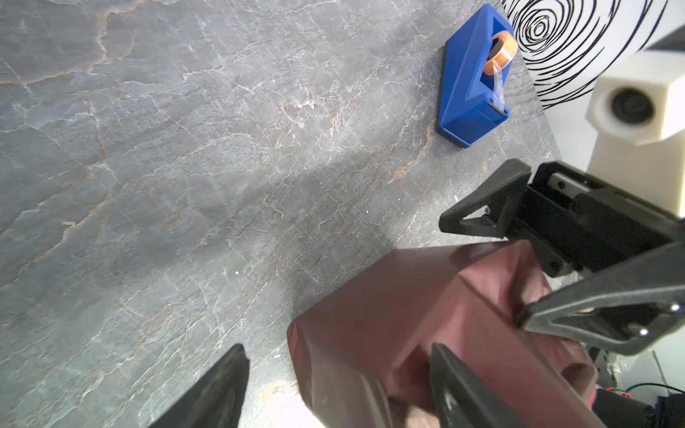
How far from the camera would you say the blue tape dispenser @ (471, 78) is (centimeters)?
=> Along the camera's viewing axis, the blue tape dispenser @ (471, 78) is 29.5 cm out.
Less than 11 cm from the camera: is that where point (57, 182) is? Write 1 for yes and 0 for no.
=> 0
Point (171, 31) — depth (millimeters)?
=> Relative to the camera, point (171, 31) sits at a depth of 200 mm.
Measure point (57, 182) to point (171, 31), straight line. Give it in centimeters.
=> As the crow flies, point (57, 182) to point (171, 31) is 13.9 cm.
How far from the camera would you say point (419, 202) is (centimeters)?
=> Point (419, 202) lies at roughly 29.2 cm from the camera.
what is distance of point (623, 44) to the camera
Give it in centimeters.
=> The distance from the camera to point (623, 44) is 41.4 cm.
